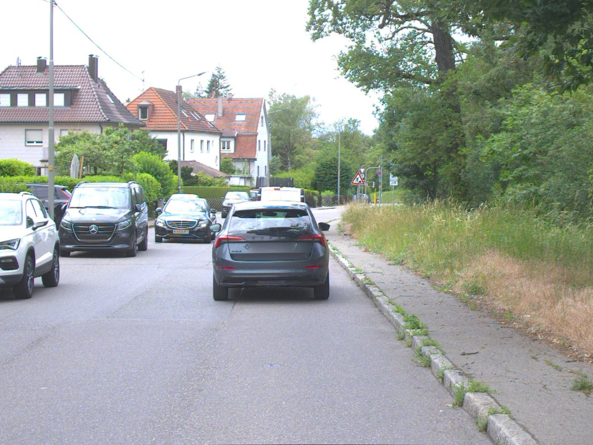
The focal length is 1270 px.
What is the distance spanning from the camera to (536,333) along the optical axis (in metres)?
13.8

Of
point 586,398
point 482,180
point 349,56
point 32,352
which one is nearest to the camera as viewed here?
point 586,398

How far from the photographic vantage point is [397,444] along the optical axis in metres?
8.24

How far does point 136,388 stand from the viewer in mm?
10723

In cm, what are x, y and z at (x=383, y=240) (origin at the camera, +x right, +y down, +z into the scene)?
(261, 53, 3812)

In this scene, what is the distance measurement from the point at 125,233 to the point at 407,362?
19.6 m

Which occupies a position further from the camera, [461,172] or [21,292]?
[461,172]

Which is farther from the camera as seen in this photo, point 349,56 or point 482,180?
point 349,56

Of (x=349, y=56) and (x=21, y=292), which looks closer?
(x=21, y=292)

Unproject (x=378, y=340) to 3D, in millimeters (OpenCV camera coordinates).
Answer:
(937, 1332, 14400)

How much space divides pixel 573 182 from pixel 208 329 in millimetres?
16714

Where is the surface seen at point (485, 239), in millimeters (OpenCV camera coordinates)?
(3459, 316, 23211)

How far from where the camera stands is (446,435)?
28.8 feet

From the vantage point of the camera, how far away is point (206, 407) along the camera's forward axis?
9717 millimetres

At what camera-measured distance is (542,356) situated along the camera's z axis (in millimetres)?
12076

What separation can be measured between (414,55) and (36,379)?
3876 cm

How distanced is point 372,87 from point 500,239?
27.1 meters

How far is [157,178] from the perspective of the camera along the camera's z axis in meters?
63.1

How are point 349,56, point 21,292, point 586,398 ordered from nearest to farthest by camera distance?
1. point 586,398
2. point 21,292
3. point 349,56

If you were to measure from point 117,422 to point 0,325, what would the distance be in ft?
24.5

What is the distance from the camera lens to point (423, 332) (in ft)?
44.8

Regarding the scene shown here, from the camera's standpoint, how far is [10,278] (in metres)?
18.5

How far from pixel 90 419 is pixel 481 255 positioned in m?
13.0
